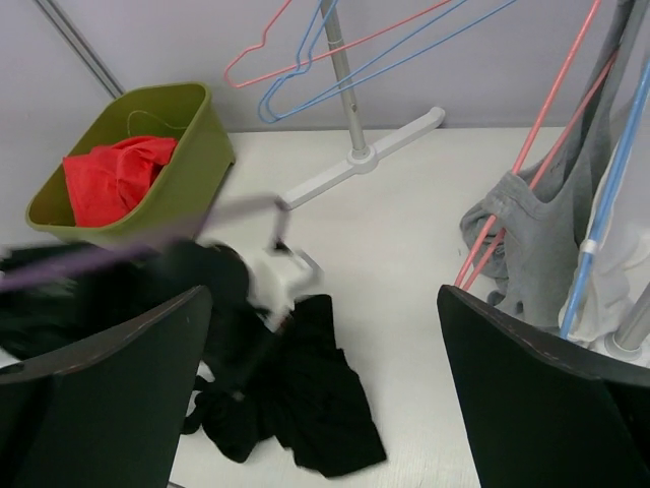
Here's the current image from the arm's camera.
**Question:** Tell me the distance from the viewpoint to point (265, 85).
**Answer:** 86.2 cm

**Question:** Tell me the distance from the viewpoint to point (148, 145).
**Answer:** 66.9 cm

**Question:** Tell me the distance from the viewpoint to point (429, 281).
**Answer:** 60.8 cm

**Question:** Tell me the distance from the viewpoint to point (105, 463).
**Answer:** 8.1 cm

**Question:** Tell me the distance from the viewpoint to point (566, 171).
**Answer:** 38.8 cm

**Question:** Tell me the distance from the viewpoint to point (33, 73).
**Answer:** 82.6 cm

